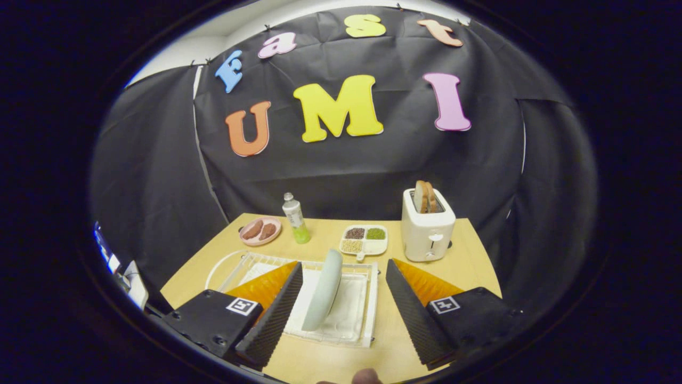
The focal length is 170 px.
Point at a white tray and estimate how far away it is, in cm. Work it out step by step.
Pixel: (364, 239)
Edges: (340, 241), (388, 241)
Size in the image = 388 - 340 = 48 px
Real size ≈ 16.7 cm
Depth = focal length * real size / size in the image = 170 * 16.7 / 48 = 59.1 cm
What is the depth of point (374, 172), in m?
0.717
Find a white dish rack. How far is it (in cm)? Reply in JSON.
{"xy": [341, 298], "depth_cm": 35.4}
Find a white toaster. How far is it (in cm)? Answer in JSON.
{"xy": [427, 225], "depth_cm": 39.1}
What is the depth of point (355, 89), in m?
0.567
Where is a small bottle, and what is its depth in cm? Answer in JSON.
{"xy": [295, 218], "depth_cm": 57.2}
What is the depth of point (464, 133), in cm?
56.2
